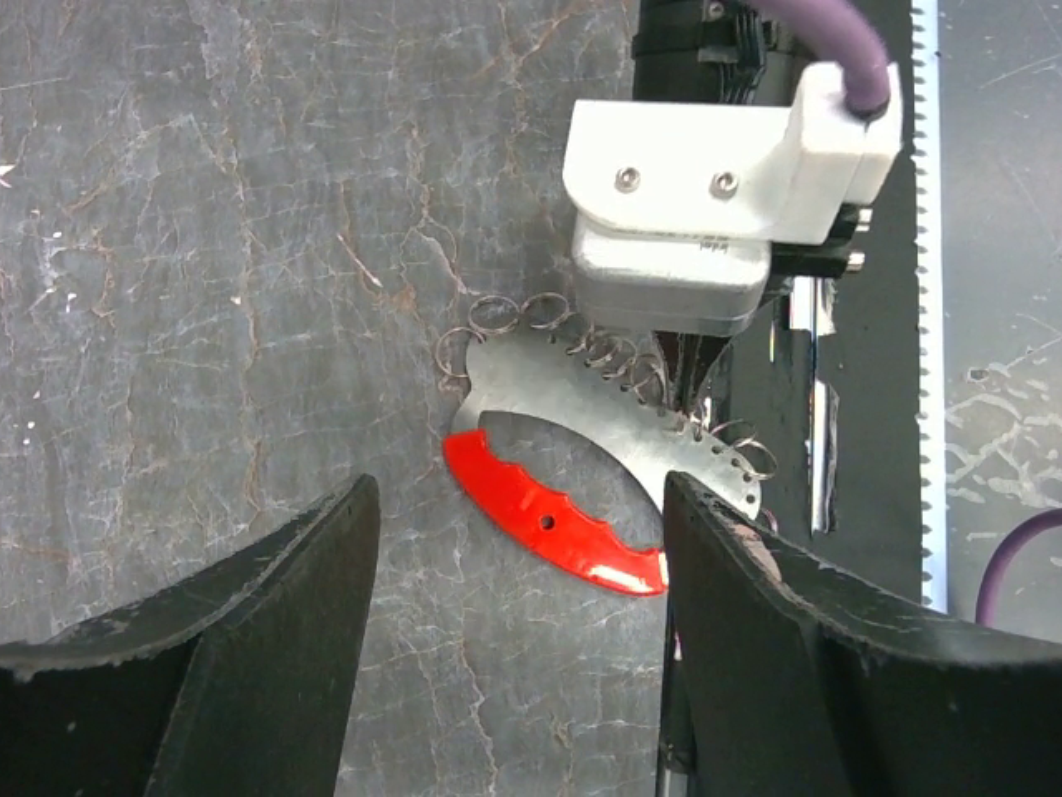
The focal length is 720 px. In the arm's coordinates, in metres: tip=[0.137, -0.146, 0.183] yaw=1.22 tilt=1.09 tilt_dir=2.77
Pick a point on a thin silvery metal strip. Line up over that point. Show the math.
Thin silvery metal strip: pixel (928, 563)
Spot straight below the gripper: (507, 523)
Error right in the image ≈ 0.197 m
Error up in the image ≈ -0.020 m
Image right, in the arm's axes = (cos(yaw), sin(yaw)) = (cos(1.22), sin(1.22)) = (0.344, 0.939)
Image up, in the arm's axes = (-sin(yaw), cos(yaw)) = (-0.939, 0.344)
Move = error right · image right + error up · image up = 0.197 · (0.344, 0.939) + (-0.020) · (-0.939, 0.344) = (0.087, 0.178) m
New position = tip + move = (0.137, -0.146) + (0.087, 0.178) = (0.224, 0.032) m
Length of the move = √(0.087² + 0.178²) = 0.198 m
Lined up already (within 0.02 m)? 0.198 ≥ 0.02, so no
